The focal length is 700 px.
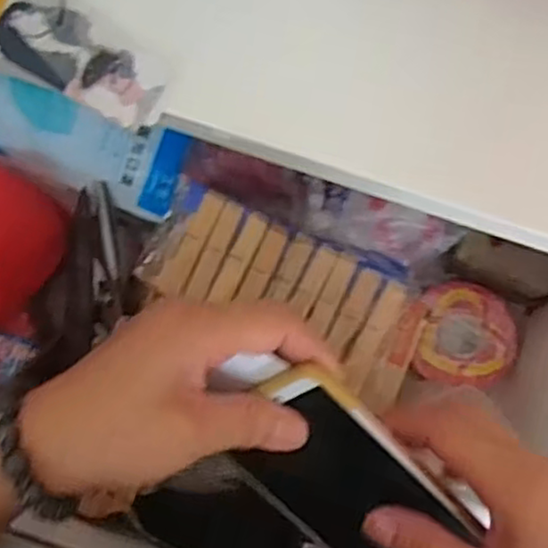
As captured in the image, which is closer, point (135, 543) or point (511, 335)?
point (135, 543)

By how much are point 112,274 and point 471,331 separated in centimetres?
25.9

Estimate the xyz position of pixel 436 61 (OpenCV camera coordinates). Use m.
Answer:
(0.111, -0.146, 0.486)

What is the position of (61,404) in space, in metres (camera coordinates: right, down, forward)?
(-0.083, 0.051, 0.271)

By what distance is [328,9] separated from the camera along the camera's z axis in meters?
0.46

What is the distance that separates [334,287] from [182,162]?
0.454ft

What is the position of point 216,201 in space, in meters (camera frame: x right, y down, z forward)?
(-0.036, -0.044, 0.427)

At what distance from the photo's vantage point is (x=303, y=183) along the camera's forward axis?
0.46 m

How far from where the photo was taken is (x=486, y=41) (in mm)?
481

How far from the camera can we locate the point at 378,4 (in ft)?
1.53

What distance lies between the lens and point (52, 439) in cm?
26.4

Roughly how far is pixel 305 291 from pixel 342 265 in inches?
1.09

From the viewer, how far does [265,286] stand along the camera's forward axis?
423mm

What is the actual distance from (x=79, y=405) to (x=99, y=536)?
212 millimetres

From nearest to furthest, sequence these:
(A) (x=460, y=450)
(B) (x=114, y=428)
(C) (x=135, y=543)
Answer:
(B) (x=114, y=428), (A) (x=460, y=450), (C) (x=135, y=543)

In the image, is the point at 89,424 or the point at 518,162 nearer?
the point at 89,424

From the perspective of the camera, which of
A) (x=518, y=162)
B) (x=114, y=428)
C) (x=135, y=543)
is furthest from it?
(x=518, y=162)

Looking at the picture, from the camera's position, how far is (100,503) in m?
0.43

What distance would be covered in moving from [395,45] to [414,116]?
51 millimetres

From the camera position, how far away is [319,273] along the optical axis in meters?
0.42

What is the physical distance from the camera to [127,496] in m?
0.43

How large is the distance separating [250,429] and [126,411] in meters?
0.06
